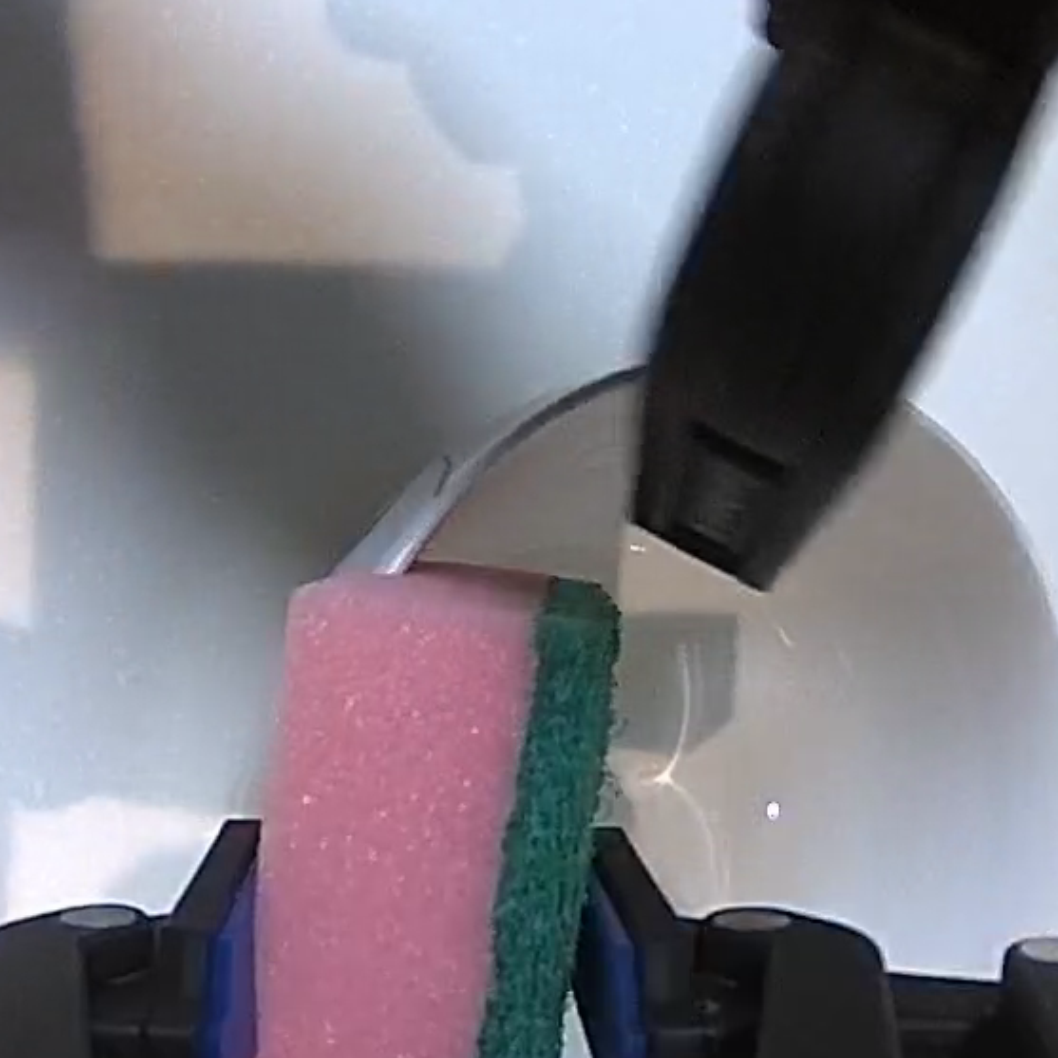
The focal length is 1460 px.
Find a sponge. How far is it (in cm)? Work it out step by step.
Position in the image: (447, 699)
Edge pixels: (255, 888), (576, 929)
Size in pixels = √((576 − 255)² + (929 − 888)²) = 324 px
Real size ≈ 2.7 cm
Depth = focal length × real size / size in pixels = 1460 × 2.7 / 324 = 12.2 cm
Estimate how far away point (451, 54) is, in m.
0.28
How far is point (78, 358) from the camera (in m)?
0.25
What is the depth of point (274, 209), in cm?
26.2
